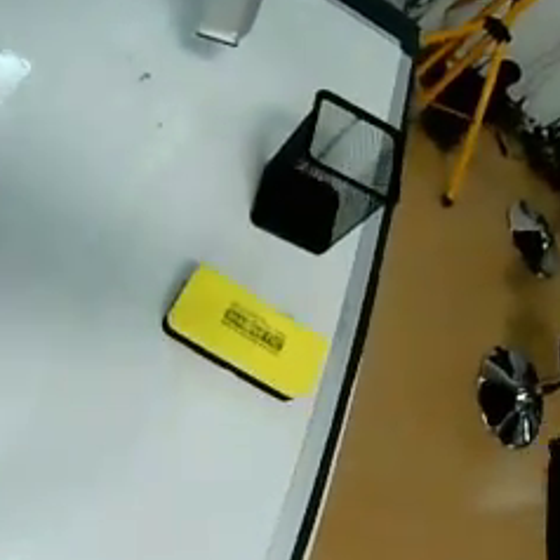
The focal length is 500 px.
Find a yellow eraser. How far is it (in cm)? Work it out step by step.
Position in the image: (217, 314)
Edges: (179, 294), (318, 378)
Size in the image = sqrt((318 - 179)**2 + (378 - 294)**2) = 162 px
Physical size ~ 11.4 cm
Distance = focal length * physical size / size in the image = 500 * 11.4 / 162 = 35.2 cm
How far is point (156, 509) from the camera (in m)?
0.27
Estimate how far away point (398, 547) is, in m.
1.10
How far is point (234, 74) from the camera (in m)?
0.47
